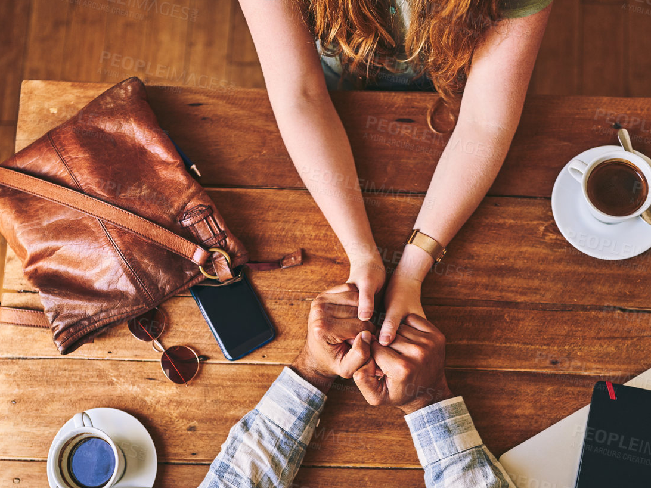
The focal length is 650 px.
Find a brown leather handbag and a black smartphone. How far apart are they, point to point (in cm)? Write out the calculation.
Brown leather handbag: at (105, 220), depth ≈ 74.5 cm
Black smartphone: at (233, 316), depth ≈ 77.7 cm
Offset across the image ≈ 18.0 cm
Depth offset = 77.7 - 74.5 = 3.2 cm
Distance = √(offset across the image² + depth offset²) = √(18.0² + 3.2²) = 18.3 cm
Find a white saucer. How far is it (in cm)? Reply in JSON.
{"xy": [599, 230], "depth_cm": 76.2}
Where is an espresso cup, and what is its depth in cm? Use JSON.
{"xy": [616, 185], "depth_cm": 74.6}
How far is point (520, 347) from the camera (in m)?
0.78
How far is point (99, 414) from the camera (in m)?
0.77
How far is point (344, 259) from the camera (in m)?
0.79
